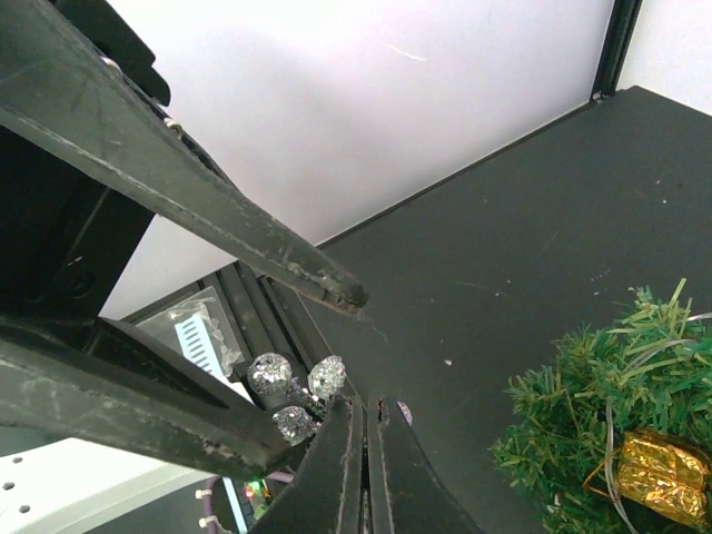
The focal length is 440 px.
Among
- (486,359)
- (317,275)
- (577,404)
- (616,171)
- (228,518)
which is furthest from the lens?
(616,171)

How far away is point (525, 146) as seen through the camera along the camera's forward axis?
0.71 metres

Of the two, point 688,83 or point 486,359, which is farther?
point 688,83

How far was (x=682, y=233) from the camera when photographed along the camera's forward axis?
554 mm

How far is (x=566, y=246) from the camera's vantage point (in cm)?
57.4

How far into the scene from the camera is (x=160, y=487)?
0.31 meters

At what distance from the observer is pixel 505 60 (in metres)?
0.66

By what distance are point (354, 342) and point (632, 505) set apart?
364mm

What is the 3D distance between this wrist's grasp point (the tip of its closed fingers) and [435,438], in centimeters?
39.7

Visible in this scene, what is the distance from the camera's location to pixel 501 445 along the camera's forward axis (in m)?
0.27

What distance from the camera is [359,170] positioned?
671 millimetres

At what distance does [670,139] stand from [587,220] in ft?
0.73

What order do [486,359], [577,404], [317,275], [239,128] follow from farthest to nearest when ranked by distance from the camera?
[239,128], [486,359], [577,404], [317,275]

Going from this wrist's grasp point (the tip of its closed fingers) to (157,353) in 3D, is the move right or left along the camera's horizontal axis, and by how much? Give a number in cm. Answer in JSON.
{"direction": "left", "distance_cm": 4.6}

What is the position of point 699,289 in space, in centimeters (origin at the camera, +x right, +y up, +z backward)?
(40.6, -2.5, -50.2)

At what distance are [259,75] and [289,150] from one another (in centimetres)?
11.0

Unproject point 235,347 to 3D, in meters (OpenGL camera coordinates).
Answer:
(-0.152, -0.103, -0.568)

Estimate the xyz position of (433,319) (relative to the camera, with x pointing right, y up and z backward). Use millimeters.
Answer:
(102, -64, -544)

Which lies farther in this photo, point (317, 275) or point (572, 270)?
point (572, 270)

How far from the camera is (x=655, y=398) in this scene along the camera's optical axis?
0.20 m

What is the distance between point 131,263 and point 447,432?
0.46 metres

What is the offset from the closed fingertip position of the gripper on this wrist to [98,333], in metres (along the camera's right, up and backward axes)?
(-0.063, 0.018, -0.007)

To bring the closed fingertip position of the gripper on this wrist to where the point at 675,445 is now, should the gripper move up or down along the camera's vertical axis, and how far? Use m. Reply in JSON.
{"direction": "down", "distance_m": 0.048}

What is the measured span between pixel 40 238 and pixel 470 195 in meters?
0.63

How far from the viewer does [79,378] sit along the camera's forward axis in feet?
0.20

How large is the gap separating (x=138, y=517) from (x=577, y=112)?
0.87 m

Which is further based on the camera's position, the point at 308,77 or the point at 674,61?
the point at 674,61
